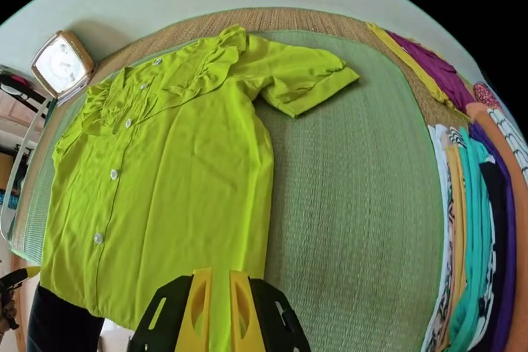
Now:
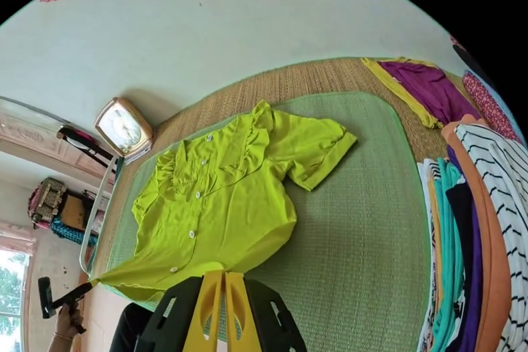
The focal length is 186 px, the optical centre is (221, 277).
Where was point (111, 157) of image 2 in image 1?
[44, 100]
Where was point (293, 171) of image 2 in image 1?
[270, 89]
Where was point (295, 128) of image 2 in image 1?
[276, 53]
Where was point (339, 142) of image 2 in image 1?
[336, 73]
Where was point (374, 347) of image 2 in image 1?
[374, 343]
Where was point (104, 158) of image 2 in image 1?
[36, 103]
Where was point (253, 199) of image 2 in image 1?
[206, 122]
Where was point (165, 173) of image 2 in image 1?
[94, 104]
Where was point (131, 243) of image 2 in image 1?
[47, 197]
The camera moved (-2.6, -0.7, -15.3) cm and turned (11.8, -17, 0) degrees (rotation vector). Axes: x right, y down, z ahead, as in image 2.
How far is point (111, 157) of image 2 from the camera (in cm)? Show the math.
In image 1: (44, 100)
Lens distortion: too large to triangulate
Estimated depth: about 114.1 cm
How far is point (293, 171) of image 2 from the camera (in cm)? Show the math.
In image 1: (270, 89)
Lens distortion: too large to triangulate
Estimated depth: about 38.4 cm
